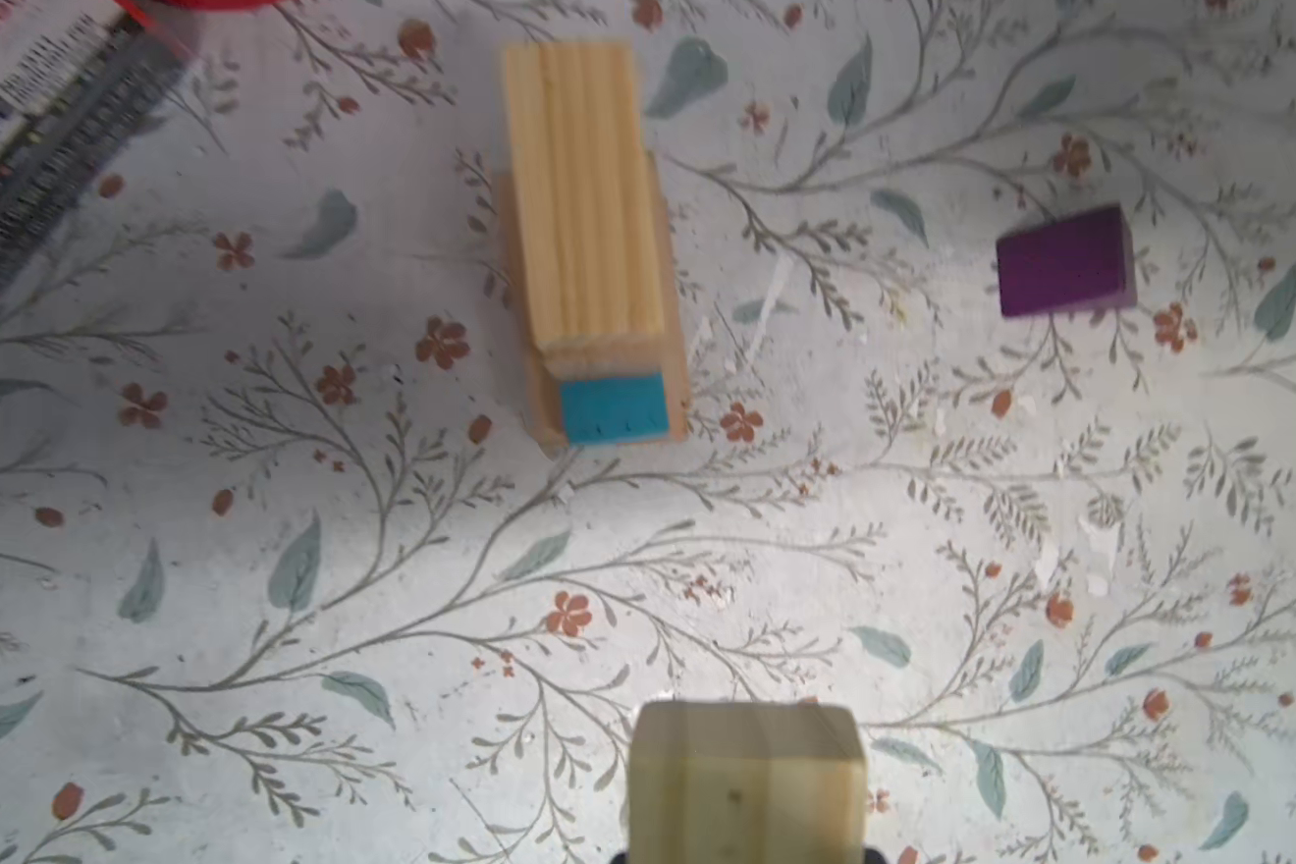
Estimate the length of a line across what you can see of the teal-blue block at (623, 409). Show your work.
Physical span ≈ 2.9 cm
Edges: (563, 415), (667, 406)
Span in pixels = √((667 - 563)² + (415 - 406)²) = 104 px
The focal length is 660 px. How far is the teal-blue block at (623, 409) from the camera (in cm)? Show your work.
Distance from the camera = focal length × physical span / span in pixels = 660 × 2.9 / 104 = 18.4 cm
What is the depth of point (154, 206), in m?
0.210
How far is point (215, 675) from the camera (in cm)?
21.6
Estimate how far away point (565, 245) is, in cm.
14.5
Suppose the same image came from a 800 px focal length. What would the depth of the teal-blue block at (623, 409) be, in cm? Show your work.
Distance from the camera = focal length × physical span / span in pixels = 800 × 2.9 / 104 = 22.3 cm
